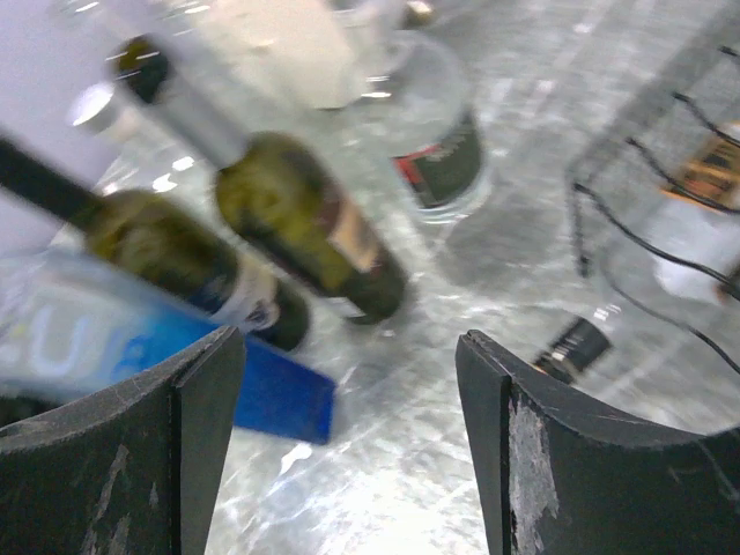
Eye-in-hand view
Which way, closer to the camera or farther from it, must the wine bottle near (145, 236) be carried to arrive at the blue bottle near (52, 323)?
(a) farther
(b) closer
(b) closer
Please indicate whether the blue bottle near (52, 323) is to the left or right of the robot's gripper in the image.
(a) left
(b) right
(a) left
Which way do we move the wine bottle near (145, 236) to line it up with the gripper, right or left in the photo?
(a) left
(b) right
(b) right
On screen, relative to the wine bottle near (145, 236), is the blue bottle near (52, 323) up or down?
(a) down
(b) up
(a) down
